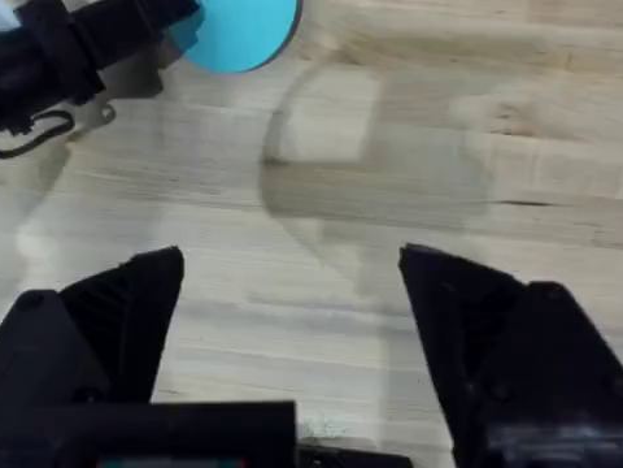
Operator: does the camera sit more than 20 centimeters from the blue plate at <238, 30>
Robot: yes
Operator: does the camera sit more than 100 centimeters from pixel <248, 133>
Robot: no
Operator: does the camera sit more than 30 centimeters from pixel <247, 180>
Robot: yes
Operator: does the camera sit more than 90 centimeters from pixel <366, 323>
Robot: no
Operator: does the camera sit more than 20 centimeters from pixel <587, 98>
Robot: yes
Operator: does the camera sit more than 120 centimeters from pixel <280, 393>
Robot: no
